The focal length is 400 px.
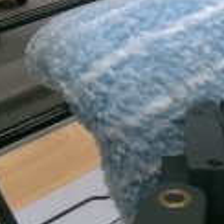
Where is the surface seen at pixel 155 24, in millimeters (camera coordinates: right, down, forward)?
(13, -25, 114)

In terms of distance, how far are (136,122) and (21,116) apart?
4.483ft

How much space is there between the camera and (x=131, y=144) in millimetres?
102

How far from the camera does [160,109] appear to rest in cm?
10.2

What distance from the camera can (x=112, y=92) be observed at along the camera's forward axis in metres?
0.103

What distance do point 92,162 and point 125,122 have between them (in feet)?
1.198

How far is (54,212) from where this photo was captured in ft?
1.307

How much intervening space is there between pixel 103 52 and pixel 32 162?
0.382 meters

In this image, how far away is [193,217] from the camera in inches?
2.43

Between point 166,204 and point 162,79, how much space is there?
47 millimetres

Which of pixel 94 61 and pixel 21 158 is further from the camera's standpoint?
pixel 21 158

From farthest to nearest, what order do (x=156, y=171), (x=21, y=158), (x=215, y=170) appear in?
(x=21, y=158)
(x=156, y=171)
(x=215, y=170)

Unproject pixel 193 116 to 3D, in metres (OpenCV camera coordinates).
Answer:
(0.020, 0.001, 0.097)

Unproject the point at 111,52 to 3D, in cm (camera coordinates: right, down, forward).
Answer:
(0.0, -1.6, 10.9)

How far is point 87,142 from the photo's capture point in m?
0.487

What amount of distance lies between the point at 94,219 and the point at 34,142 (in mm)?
147

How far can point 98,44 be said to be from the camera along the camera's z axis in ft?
0.365

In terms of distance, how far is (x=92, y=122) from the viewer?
0.339 feet

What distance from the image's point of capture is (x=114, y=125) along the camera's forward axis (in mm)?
102

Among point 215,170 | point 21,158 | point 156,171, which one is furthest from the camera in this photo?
point 21,158

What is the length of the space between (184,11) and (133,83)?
0.029m
